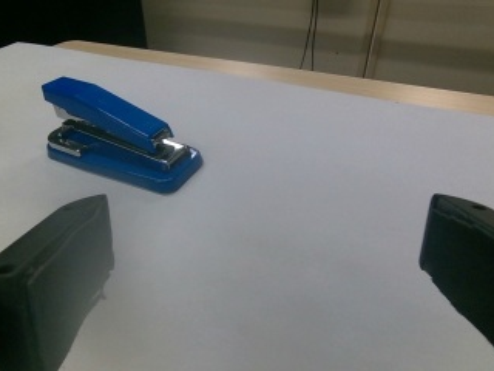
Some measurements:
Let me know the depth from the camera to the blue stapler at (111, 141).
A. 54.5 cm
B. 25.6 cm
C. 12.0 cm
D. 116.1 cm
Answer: B. 25.6 cm
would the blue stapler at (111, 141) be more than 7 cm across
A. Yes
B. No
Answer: B. No
